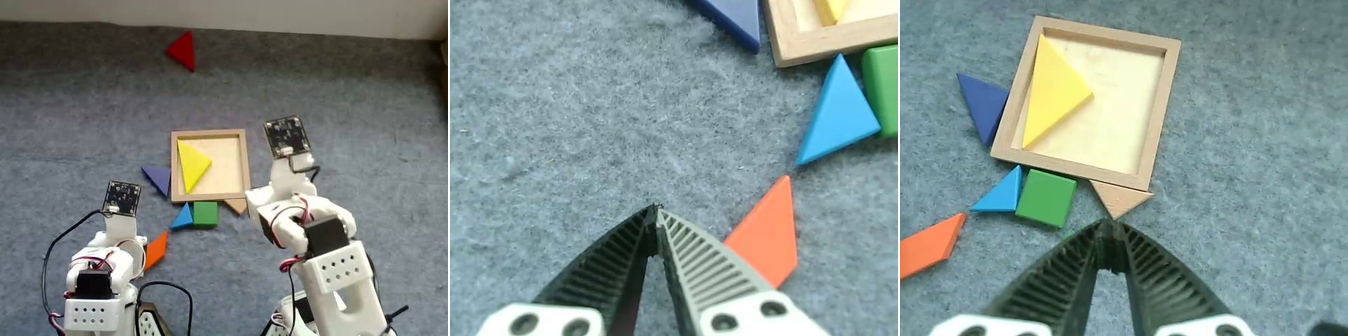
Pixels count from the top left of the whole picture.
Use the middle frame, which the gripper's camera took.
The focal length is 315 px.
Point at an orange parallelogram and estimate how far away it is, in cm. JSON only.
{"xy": [769, 235], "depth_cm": 12.0}
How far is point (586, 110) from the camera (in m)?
0.137
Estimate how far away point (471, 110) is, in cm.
14.0
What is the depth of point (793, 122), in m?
0.131
